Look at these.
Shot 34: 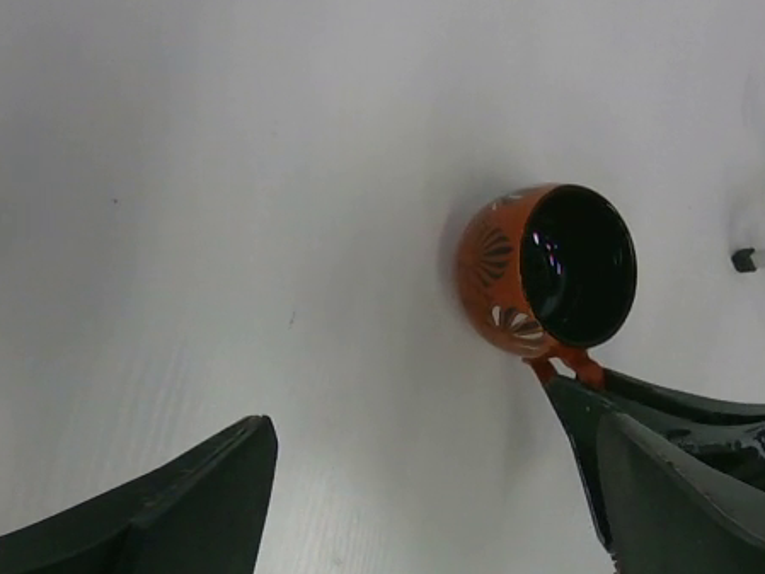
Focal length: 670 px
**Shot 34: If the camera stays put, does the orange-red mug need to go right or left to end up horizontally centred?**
left

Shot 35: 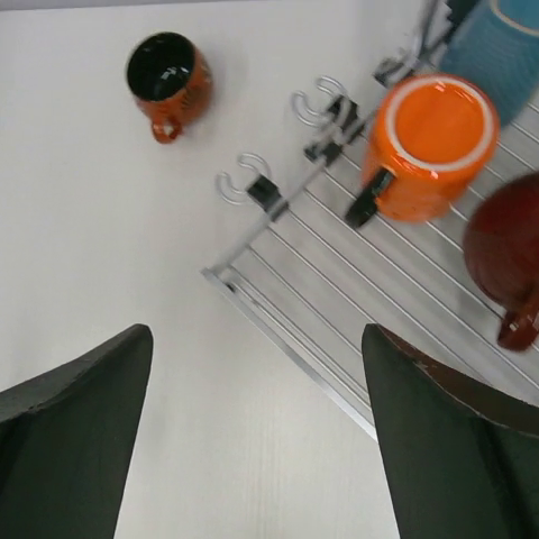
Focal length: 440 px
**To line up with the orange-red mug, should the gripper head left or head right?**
left

